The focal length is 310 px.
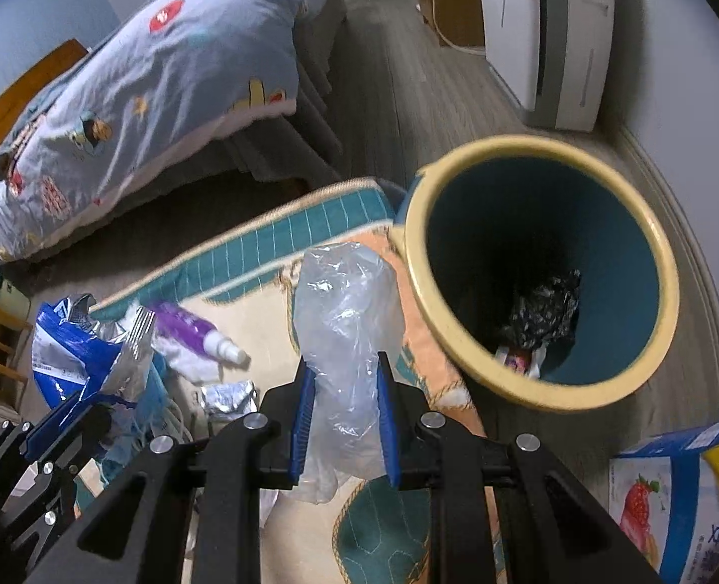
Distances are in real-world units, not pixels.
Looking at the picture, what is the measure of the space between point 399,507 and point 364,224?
23.9 centimetres

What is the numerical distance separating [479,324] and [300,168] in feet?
1.33

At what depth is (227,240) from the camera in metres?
0.32

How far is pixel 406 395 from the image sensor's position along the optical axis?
9.4cm

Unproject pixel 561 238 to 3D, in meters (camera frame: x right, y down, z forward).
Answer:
(0.253, -0.065, 0.323)

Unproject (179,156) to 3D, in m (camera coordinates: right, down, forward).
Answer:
(-0.305, -0.231, 0.425)

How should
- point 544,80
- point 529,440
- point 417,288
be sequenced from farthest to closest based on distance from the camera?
point 544,80 → point 417,288 → point 529,440

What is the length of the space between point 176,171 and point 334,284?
1.925 ft

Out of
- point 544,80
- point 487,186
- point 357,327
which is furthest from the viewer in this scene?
point 544,80

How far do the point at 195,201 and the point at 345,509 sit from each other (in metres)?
0.84

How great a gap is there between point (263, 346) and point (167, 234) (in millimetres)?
683

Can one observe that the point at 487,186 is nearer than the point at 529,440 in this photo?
No

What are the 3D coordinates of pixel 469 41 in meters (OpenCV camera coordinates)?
(0.464, -1.012, 0.887)

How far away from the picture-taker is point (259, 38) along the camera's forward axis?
10.67 inches

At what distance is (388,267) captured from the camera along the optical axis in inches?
4.33

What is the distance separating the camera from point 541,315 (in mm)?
358

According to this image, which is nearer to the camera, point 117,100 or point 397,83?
point 117,100

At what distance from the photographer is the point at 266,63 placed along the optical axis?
29.5 cm

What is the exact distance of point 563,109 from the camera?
553 mm

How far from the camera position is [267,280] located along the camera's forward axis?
11.14 inches

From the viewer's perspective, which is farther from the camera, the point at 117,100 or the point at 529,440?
the point at 117,100

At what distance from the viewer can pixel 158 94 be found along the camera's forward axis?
0.33 m

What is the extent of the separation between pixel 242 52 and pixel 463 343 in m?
0.40
